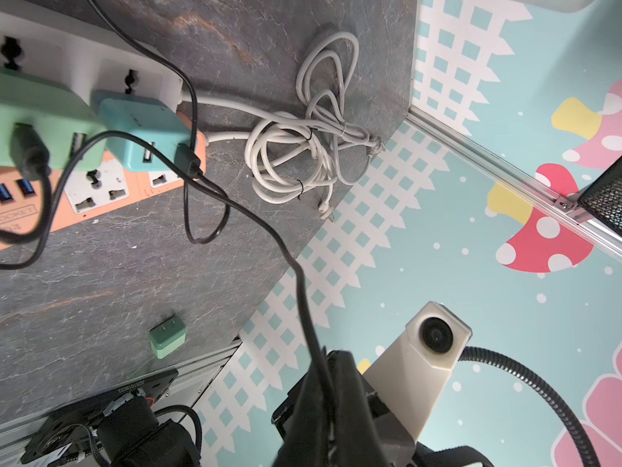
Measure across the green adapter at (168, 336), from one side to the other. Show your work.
Real span: about 4.3 cm
Edge pixels: (160, 324), (176, 348)
Span in the image = sqrt((176 - 160)^2 + (348 - 324)^2) = 29 px
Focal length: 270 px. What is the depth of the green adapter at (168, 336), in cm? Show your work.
Distance from the camera = focal length * real span / span in the image = 270 * 4.3 / 29 = 40.0 cm
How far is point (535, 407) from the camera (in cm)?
54.8
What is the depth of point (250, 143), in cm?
29.9
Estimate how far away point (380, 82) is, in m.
0.482
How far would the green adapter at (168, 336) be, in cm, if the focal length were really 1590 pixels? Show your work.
Distance from the camera = focal length * real span / span in the image = 1590 * 4.3 / 29 = 235.8 cm
